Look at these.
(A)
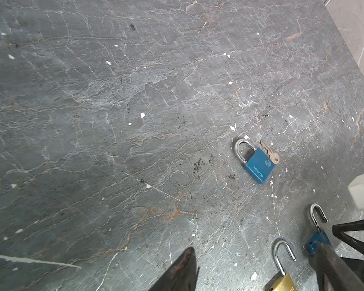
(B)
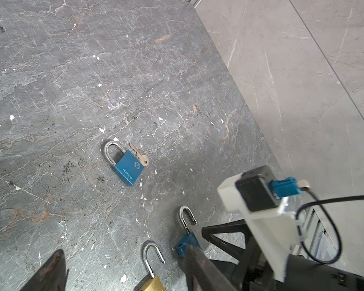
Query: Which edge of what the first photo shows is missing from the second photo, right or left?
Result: Left
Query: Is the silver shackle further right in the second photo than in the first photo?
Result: No
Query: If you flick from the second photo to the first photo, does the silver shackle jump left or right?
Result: Right
